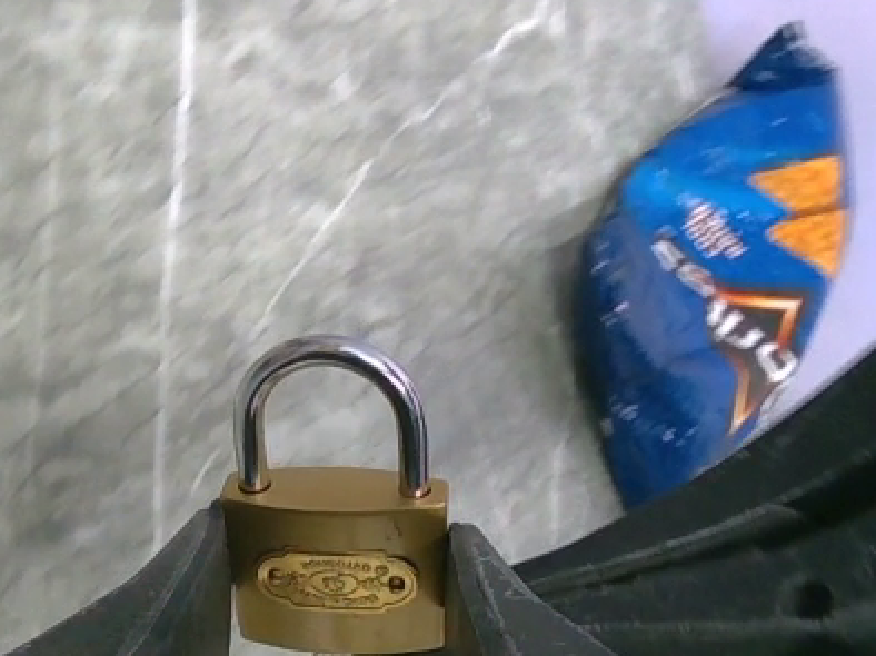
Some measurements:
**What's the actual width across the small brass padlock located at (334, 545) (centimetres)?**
3.6 centimetres

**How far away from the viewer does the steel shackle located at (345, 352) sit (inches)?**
5.3 inches

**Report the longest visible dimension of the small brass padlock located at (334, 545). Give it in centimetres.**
5.3 centimetres

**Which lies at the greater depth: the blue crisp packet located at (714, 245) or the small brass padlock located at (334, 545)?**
The blue crisp packet

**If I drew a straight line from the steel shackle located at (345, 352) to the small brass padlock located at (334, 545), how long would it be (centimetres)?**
3.2 centimetres

